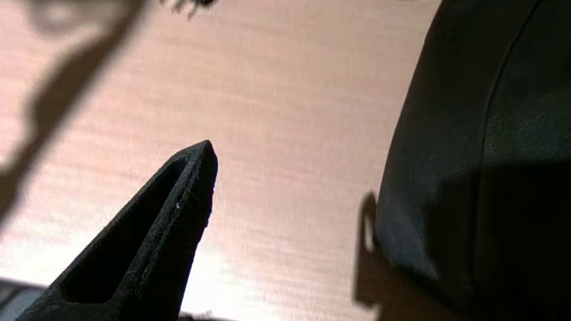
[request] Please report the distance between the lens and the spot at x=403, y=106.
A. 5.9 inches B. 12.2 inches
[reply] B
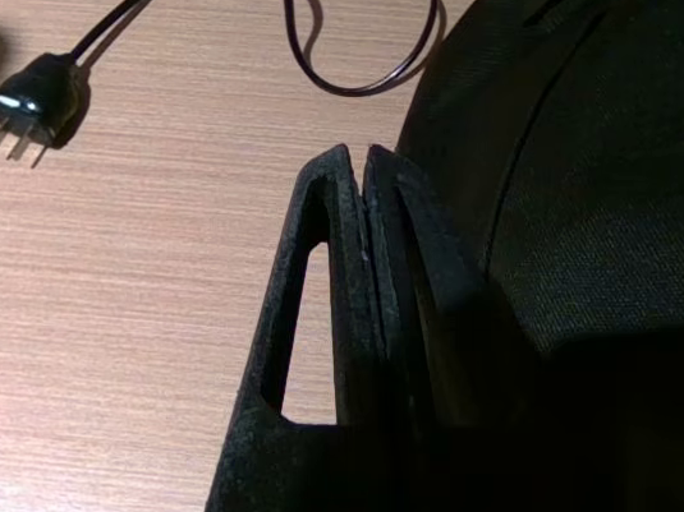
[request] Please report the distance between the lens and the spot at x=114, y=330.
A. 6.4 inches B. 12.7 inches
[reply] B
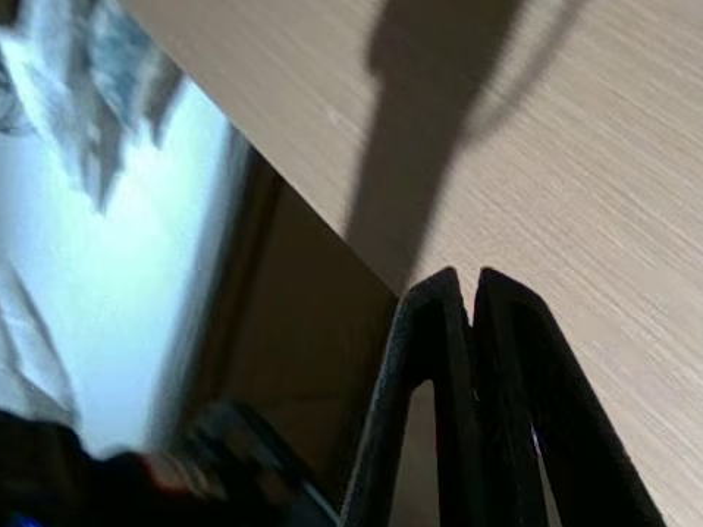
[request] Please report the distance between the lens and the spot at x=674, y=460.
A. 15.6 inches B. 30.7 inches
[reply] A
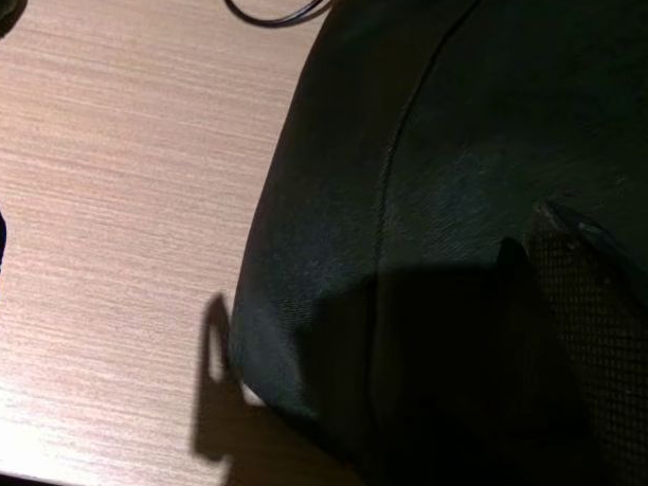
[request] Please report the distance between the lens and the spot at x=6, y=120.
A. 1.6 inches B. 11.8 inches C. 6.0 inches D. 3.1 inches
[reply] B
